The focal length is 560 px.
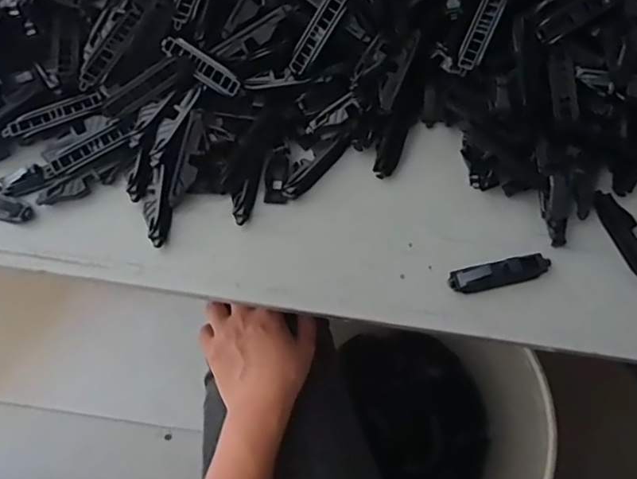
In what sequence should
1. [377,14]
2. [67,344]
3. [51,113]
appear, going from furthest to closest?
[67,344], [51,113], [377,14]

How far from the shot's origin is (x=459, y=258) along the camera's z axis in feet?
1.48

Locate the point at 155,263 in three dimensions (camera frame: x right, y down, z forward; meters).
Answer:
(-0.130, 0.017, 0.473)

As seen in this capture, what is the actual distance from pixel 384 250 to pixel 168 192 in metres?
0.18

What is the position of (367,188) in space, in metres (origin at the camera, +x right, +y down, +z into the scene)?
(0.042, -0.044, 0.470)

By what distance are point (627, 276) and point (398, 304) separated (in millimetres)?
183

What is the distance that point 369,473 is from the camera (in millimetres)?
550

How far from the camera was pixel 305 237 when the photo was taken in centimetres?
45.7

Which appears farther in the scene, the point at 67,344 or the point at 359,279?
the point at 67,344

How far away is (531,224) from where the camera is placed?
45.0 centimetres

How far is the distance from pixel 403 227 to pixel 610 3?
0.820 ft

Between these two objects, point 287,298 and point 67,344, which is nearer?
point 287,298

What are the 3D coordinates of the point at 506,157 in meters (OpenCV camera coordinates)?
(0.152, -0.066, 0.438)

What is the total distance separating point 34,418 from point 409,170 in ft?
2.90

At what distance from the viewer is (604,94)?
1.443 ft

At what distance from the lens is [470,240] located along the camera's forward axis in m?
0.46

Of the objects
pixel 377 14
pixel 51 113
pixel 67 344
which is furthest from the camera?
pixel 67 344

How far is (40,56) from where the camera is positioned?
480 mm

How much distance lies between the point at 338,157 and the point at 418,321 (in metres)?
0.15

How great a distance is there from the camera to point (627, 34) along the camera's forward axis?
417mm

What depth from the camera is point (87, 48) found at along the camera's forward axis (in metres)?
0.47

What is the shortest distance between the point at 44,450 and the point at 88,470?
0.09 m
